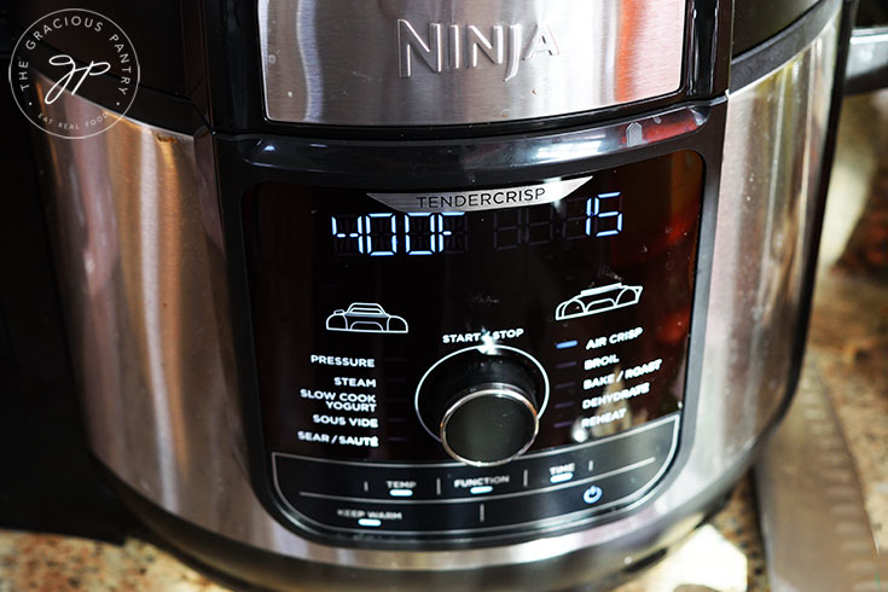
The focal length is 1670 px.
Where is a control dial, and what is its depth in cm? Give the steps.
Location: (483, 404)
Edge pixels: (421, 418), (547, 388)
Size in the image = sqrt((547 - 421)**2 + (418 - 388)**2) = 130 px
True size ~ 4.7 cm
Depth = focal length * true size / size in the image = 1670 * 4.7 / 130 = 60.4 cm
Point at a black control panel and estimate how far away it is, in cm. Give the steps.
Location: (471, 347)
Edge pixels: (261, 394), (689, 300)
Size in the image = sqrt((689 - 261)**2 + (394 - 300)**2) = 438 px
True size ~ 15.7 cm
Depth = focal length * true size / size in the image = 1670 * 15.7 / 438 = 59.9 cm
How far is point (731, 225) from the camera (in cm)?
61.7
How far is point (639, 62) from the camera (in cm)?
55.2
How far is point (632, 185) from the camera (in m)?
0.577
